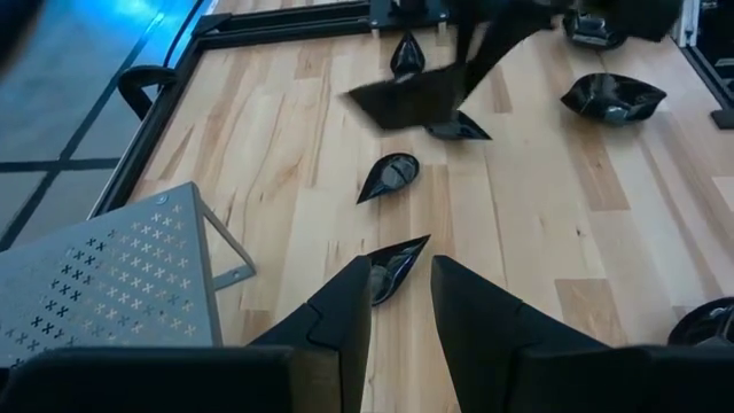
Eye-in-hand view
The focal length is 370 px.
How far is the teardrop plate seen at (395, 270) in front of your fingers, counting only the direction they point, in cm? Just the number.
21.3

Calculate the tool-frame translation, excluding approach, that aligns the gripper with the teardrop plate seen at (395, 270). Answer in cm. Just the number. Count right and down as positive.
(1.3, 11.7)

